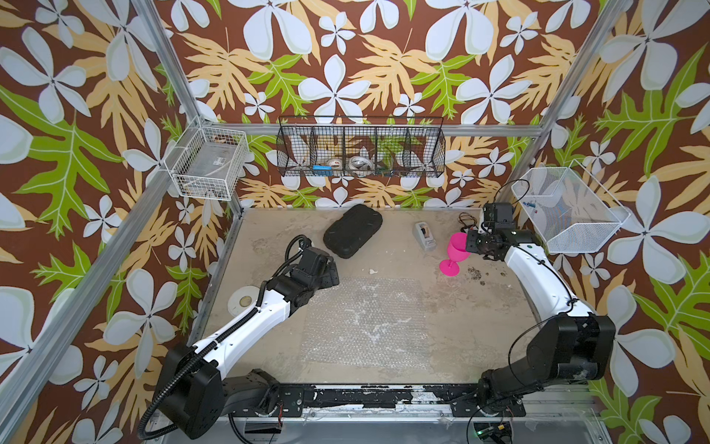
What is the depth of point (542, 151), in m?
0.987
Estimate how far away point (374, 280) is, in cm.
99.9
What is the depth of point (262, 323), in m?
0.504
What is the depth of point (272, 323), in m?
0.534
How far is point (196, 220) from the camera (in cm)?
95.6
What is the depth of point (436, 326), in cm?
90.6
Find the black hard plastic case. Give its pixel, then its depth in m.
(344, 237), 1.063 m
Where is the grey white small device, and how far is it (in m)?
(426, 239), 1.084 m
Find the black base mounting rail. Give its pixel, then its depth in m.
(461, 400), 0.754 m
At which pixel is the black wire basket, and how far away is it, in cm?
(369, 147), 99.6 cm
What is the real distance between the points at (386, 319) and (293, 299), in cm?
44.0
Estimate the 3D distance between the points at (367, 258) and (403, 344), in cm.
35.1
